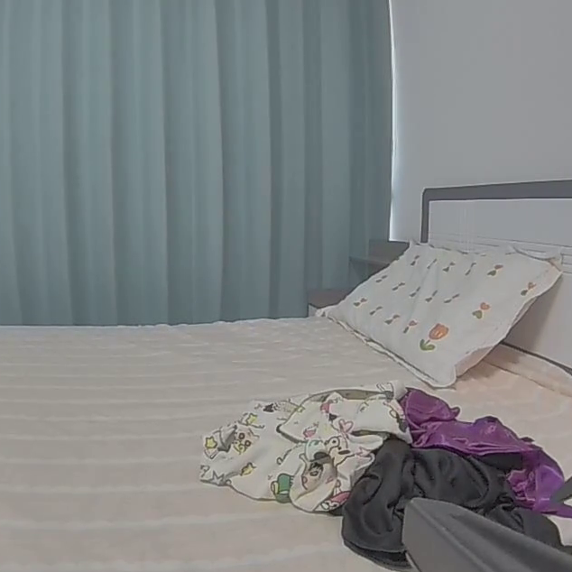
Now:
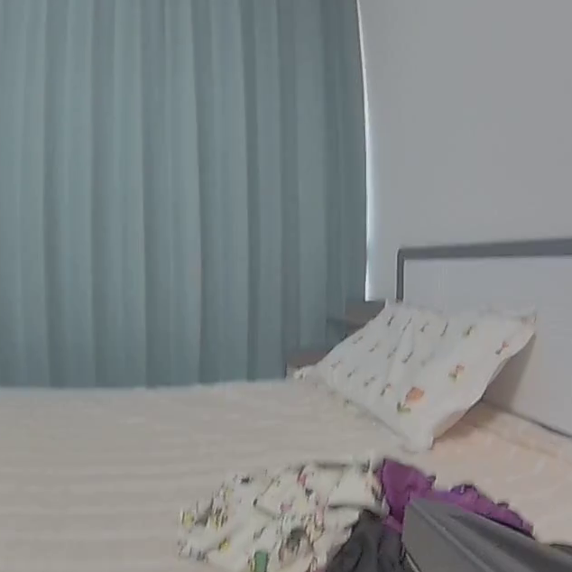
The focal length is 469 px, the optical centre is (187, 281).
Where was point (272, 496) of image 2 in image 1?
[295, 423]
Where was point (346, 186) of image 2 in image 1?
[371, 126]
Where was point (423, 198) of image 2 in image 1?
[447, 139]
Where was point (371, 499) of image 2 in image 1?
[395, 425]
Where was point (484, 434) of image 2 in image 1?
[508, 374]
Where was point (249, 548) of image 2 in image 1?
[272, 472]
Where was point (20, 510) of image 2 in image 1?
[43, 438]
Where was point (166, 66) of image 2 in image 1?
[186, 3]
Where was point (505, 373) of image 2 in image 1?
[530, 313]
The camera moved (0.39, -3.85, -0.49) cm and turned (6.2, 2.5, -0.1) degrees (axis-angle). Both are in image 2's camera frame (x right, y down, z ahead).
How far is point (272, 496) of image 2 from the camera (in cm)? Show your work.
Match in image 1: (295, 423)
Lens distortion: too large to triangulate
Depth ~ 63.3 cm
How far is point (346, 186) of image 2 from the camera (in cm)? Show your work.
Match in image 1: (371, 126)
Lens distortion: too large to triangulate
Depth ~ 191.9 cm
